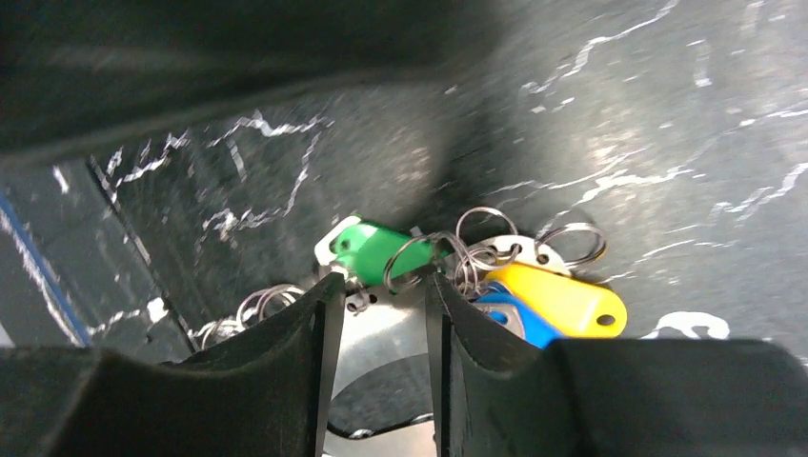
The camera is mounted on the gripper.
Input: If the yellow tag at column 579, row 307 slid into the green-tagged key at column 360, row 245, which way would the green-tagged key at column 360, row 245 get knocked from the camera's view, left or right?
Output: left
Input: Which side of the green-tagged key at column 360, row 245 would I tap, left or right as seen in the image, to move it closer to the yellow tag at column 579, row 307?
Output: left
